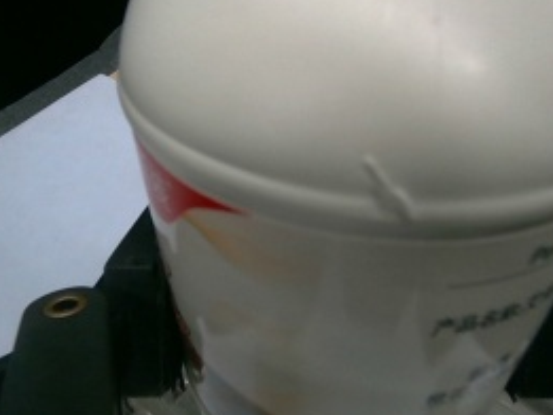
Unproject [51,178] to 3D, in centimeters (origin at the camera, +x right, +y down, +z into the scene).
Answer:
(-18.1, -2.3, 37.1)

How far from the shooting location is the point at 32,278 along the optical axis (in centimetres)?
31.6

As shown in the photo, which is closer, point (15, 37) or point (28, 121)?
point (28, 121)

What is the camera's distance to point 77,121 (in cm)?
41.2

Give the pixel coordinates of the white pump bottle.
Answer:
(384, 181)

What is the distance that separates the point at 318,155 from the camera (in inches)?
1.88

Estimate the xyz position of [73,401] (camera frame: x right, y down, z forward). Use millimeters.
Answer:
(-23, 22, 53)

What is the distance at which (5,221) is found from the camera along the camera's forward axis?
34.7 cm

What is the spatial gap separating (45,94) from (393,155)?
1502 mm

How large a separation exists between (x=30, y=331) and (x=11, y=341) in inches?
10.61

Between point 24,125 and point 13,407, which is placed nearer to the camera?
point 13,407

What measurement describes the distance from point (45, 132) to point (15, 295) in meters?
0.160

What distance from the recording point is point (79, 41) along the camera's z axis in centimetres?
136.4

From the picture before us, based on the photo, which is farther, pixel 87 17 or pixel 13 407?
pixel 87 17

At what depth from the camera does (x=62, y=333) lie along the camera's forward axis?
0.207 feet

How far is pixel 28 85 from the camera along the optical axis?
1292 mm

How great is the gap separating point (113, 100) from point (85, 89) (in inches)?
1.41

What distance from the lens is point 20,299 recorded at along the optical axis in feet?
1.005
